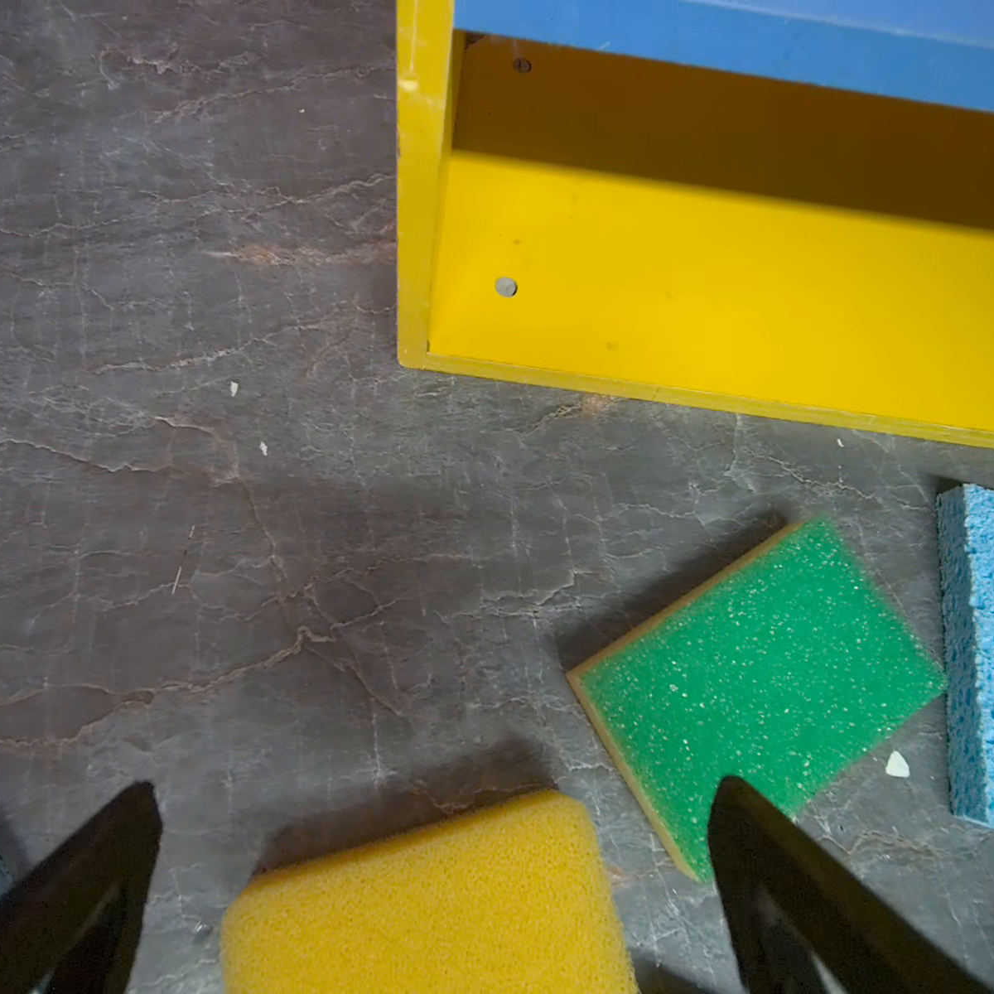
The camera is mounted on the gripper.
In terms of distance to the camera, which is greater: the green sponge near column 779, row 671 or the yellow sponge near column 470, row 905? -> green sponge
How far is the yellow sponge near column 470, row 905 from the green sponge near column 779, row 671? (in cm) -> 12.7
